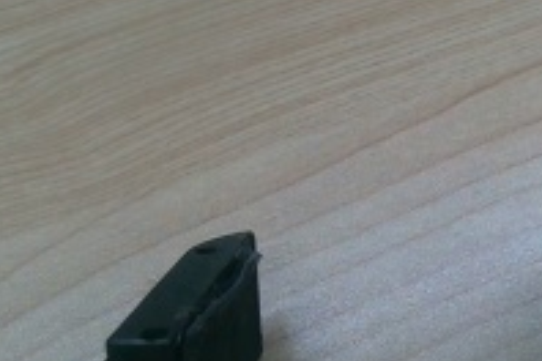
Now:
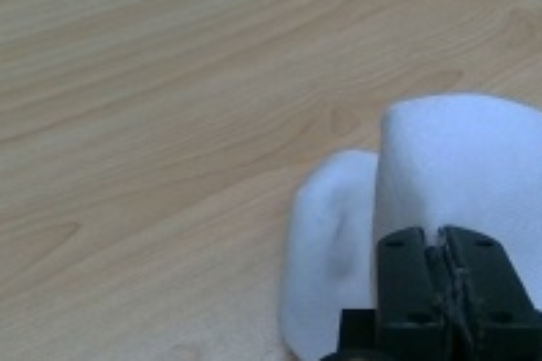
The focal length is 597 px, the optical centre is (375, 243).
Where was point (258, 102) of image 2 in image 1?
out of view
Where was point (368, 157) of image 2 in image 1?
out of view
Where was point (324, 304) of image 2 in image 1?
out of view
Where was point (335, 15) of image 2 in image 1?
out of view
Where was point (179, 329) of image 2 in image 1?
out of view
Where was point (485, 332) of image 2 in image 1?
on the gripper
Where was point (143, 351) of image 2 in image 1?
out of view
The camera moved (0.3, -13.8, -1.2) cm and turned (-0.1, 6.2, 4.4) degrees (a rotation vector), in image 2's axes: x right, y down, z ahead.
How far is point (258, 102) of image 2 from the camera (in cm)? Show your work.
In image 1: out of view, so can't triangulate
Depth ~ 24.0 cm
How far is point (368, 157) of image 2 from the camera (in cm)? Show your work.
In image 1: out of view, so can't triangulate
Depth ~ 22.1 cm
